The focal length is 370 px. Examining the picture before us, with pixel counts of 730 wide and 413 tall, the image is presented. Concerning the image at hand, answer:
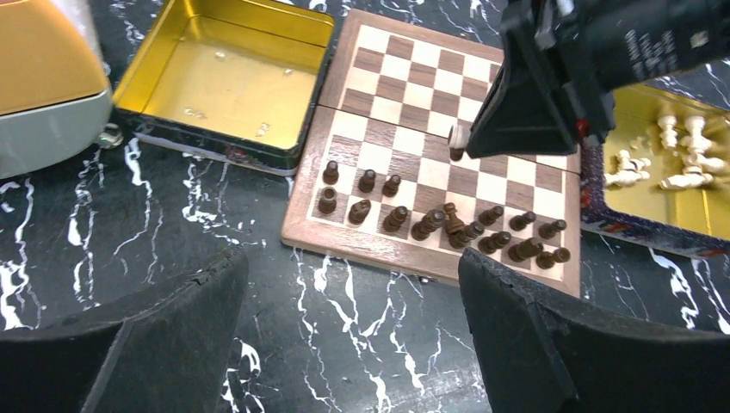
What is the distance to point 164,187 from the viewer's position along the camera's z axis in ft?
1.171

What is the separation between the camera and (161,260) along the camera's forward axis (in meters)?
0.335

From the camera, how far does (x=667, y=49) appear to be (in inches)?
6.94

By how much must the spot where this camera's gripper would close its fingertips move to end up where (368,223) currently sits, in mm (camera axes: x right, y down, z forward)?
(11, -6, 198)

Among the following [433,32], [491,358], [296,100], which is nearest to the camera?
[491,358]

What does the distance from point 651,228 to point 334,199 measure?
0.313 meters

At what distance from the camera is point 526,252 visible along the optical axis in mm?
332

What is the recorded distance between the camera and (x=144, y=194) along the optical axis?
0.352 meters

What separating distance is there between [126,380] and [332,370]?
27.7cm

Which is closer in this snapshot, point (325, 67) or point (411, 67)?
point (325, 67)

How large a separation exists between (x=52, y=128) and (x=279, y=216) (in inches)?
7.56

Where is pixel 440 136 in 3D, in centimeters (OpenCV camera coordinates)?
(8.5, -7.7, 38.8)

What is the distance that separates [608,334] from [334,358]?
0.293 meters

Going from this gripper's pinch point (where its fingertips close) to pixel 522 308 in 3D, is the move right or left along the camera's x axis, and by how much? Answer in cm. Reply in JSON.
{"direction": "right", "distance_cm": 4.3}

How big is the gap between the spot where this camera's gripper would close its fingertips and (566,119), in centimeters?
16.4

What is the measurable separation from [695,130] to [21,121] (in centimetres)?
67.2

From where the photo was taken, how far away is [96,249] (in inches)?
13.00

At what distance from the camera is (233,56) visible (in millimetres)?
413

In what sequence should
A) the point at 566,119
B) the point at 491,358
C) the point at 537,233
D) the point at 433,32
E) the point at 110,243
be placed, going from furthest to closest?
the point at 433,32, the point at 537,233, the point at 110,243, the point at 566,119, the point at 491,358

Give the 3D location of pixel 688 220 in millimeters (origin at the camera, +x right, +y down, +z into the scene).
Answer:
(379, 12, 421)

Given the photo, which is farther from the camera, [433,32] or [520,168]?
[433,32]

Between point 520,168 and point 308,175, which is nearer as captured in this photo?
point 308,175

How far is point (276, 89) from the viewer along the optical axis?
40.7cm

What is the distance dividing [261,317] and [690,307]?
444mm

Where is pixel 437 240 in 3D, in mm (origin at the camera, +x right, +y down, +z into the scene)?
(75, 29, 352)

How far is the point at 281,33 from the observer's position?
0.428 meters

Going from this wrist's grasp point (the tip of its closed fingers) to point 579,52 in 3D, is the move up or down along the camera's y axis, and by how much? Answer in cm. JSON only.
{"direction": "up", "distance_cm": 9.6}
